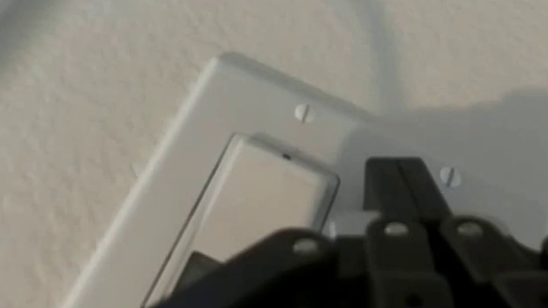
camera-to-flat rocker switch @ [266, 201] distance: 17.8 centimeters
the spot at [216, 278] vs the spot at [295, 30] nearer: the spot at [216, 278]
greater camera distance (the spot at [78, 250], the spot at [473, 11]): the spot at [473, 11]
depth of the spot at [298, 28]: 21.1 centimeters
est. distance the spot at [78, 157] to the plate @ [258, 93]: 5.5 centimeters
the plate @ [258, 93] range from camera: 19.4 centimeters
